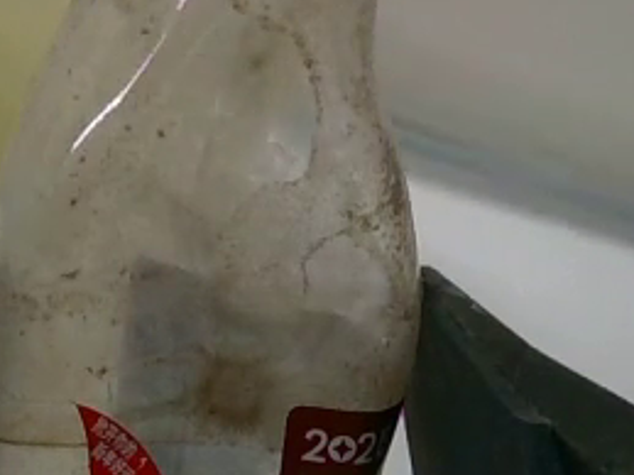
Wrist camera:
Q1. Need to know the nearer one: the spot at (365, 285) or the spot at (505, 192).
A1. spot at (365, 285)

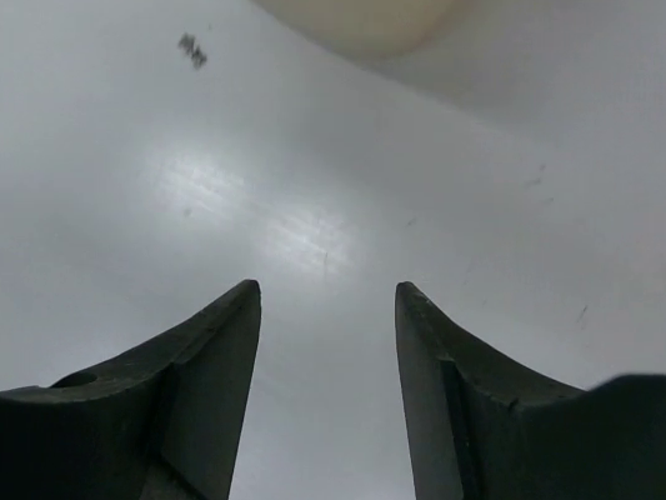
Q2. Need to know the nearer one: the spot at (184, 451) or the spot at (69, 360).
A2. spot at (184, 451)

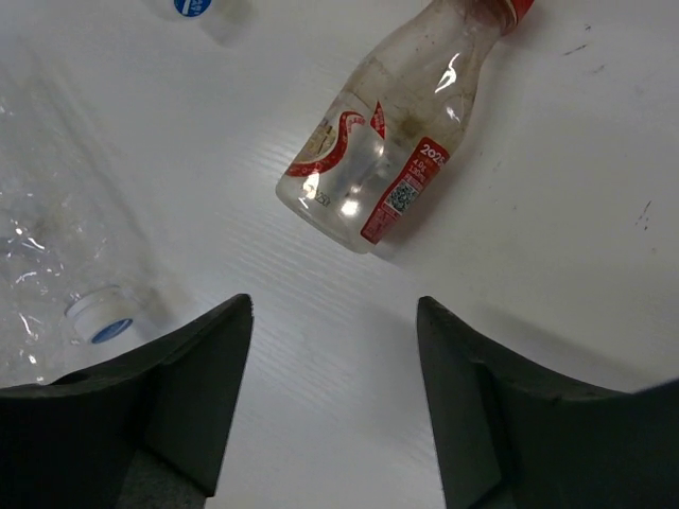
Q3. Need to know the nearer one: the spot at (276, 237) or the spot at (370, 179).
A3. spot at (370, 179)

